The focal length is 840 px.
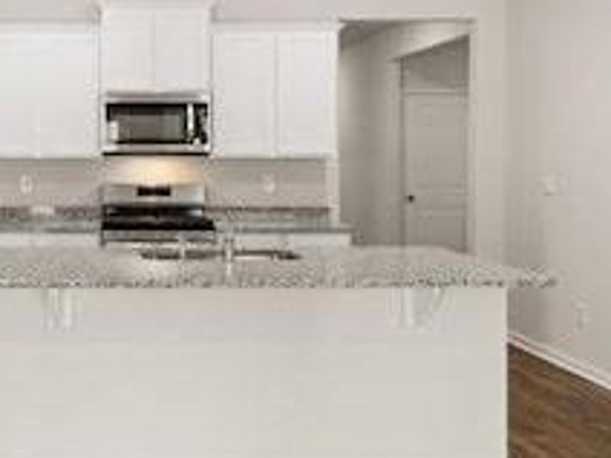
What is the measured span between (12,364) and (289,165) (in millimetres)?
3337

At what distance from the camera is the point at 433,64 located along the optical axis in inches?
327

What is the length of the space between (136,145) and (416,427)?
9.08ft

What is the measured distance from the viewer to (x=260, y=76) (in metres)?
5.92

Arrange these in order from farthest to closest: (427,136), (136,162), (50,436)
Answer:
(427,136)
(136,162)
(50,436)

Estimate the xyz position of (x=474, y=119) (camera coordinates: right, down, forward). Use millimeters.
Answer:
(1190, -837, 6671)

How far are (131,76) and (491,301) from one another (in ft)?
9.59

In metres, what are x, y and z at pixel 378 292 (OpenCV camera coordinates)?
(0.28, 0.26, 3.76)

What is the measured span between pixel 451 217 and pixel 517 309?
1.93 meters

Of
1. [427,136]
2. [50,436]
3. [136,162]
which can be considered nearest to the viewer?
[50,436]

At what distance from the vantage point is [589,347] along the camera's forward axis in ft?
18.8

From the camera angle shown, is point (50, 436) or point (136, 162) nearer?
point (50, 436)

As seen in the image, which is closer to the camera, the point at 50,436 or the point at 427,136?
the point at 50,436

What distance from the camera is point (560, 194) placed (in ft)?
19.6

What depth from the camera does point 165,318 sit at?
3.55 m

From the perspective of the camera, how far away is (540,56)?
6.15m

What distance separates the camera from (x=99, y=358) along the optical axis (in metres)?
3.51

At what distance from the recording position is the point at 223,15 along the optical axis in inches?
239

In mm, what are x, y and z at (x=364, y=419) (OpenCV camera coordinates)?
(211, 793, 3770)

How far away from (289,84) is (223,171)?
82cm

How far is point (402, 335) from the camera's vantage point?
12.4 feet

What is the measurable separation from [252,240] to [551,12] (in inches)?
98.0

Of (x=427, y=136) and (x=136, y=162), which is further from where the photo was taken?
(x=427, y=136)
